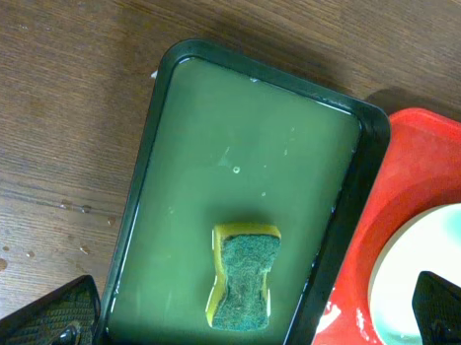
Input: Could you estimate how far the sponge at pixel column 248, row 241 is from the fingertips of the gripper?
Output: About 17.3 cm
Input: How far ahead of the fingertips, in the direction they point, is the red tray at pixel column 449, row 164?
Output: About 23.5 cm
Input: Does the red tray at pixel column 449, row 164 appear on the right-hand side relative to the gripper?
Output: Yes
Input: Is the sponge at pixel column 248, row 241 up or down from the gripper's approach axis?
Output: Down
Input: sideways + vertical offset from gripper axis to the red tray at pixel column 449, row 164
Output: 20.0 cm right, then 6.1 cm down
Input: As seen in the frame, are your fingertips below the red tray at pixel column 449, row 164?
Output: Yes
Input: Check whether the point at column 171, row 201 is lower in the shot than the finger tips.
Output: No
